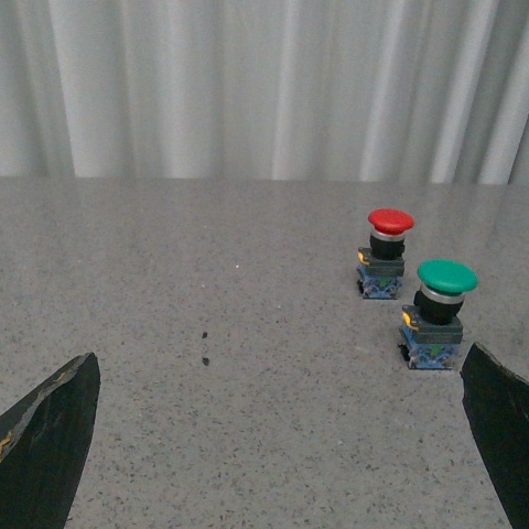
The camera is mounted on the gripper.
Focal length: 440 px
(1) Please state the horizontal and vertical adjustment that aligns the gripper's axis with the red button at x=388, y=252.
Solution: right 12.6 centimeters, down 10.7 centimeters
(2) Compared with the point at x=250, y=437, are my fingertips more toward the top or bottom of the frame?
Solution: top
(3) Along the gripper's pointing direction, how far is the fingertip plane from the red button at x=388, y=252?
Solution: ~25.9 centimeters
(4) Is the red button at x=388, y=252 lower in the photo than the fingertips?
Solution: no
